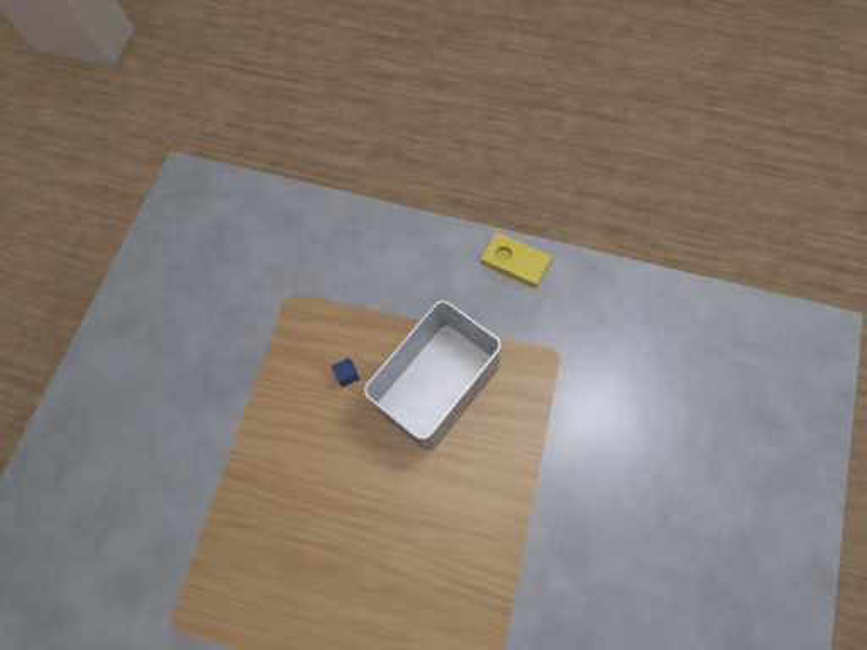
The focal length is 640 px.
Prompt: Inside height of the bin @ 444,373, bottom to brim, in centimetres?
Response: 8.0

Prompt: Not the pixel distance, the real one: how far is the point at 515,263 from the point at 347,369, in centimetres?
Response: 26.1

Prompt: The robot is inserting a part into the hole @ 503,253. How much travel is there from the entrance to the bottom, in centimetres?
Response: 1.3

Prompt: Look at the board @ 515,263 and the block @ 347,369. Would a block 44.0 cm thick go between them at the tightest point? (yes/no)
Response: no

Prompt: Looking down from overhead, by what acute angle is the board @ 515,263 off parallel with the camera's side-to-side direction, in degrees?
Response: 29

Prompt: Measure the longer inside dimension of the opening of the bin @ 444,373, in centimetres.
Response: 14.4

